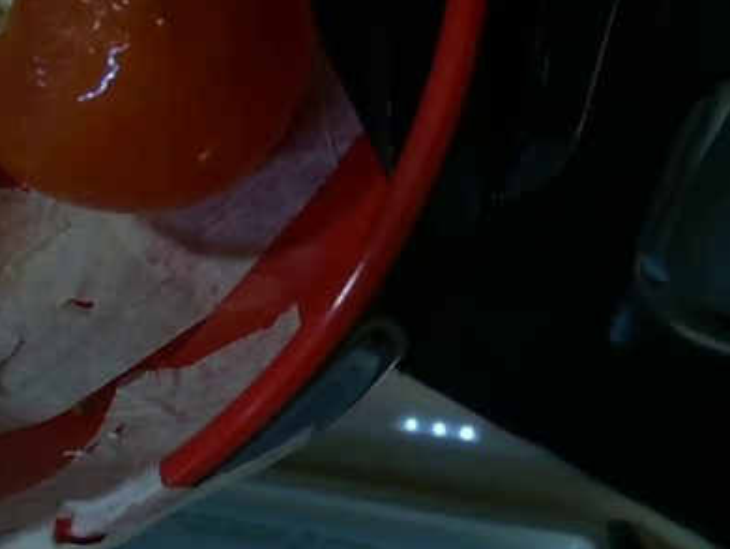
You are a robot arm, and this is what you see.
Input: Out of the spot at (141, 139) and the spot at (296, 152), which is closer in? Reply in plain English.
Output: Of the spot at (141, 139) and the spot at (296, 152), the shallower in depth is the spot at (141, 139).
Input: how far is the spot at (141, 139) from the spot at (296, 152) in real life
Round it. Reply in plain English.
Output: In the real scene, the spot at (296, 152) and the spot at (141, 139) are separated by 3 centimetres, point to point.
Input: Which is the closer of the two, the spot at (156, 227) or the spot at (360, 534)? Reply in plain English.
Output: Comparing how far the spot at (156, 227) and the spot at (360, 534) are from the camera, the nearer is the spot at (156, 227).
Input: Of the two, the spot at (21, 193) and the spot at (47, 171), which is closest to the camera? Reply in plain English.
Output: Of the spot at (21, 193) and the spot at (47, 171), nearest the camera position is the spot at (47, 171).
